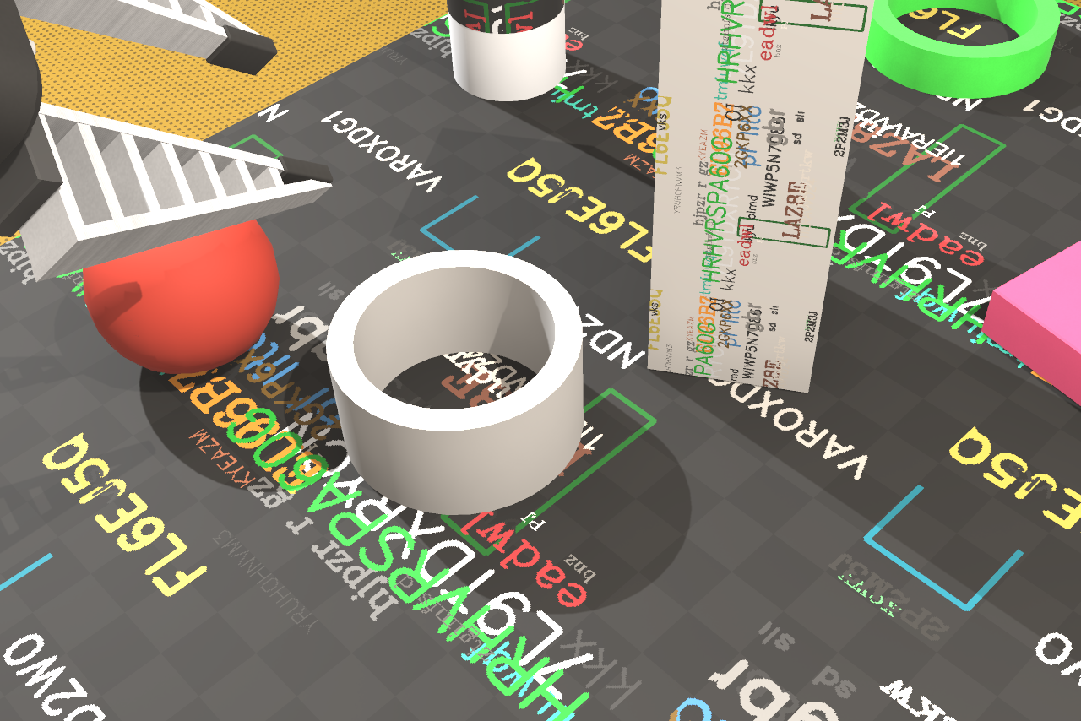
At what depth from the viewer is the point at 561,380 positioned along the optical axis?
0.475 m

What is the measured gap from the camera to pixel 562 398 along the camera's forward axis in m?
0.480

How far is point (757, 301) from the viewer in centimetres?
50.2

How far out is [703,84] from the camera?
44.0 cm

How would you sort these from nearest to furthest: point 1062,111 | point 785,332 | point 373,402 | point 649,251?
point 373,402 → point 785,332 → point 649,251 → point 1062,111

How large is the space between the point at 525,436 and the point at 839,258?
0.636 ft

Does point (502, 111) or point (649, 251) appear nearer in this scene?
point (649, 251)

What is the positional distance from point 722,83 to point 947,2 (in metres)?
0.349

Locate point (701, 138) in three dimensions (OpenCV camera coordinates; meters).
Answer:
(0.056, -0.077, 0.455)

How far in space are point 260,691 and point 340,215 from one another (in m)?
0.251

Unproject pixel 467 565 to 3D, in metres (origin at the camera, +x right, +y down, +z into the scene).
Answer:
(-0.027, 0.074, 0.478)

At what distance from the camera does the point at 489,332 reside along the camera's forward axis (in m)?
0.544

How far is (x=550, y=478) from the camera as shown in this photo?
0.502m

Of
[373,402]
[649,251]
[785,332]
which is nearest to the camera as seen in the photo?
[373,402]

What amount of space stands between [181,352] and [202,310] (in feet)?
0.068

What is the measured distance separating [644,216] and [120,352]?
0.793ft

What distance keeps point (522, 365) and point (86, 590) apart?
190mm

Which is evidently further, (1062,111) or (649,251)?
(1062,111)

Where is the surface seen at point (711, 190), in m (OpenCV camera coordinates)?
(0.061, -0.061, 0.470)

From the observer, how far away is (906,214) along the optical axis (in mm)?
608

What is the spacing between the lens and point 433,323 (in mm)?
539

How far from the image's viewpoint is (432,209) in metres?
0.621

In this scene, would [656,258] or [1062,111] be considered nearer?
[656,258]
